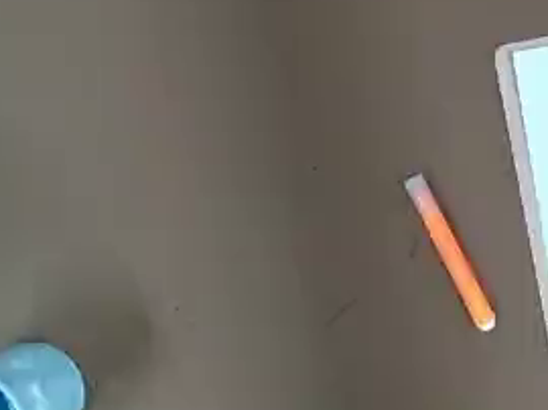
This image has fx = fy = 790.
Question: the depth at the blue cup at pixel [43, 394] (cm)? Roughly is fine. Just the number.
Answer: 61

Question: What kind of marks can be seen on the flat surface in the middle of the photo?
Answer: small dark specks and thin faint lines

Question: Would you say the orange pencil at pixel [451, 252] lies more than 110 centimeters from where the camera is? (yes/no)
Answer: No.

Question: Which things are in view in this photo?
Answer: An orange stick-shaped item like a marker, a light blue rounded item, and part of a white panel with a pale border.

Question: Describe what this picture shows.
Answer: A brownish surface seen from above, mostly empty, with an orange marker-like stick on the right, a pale-edged white panel at the right edge and a light blue rounded item in the bottom left corner.

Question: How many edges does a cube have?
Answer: twelve

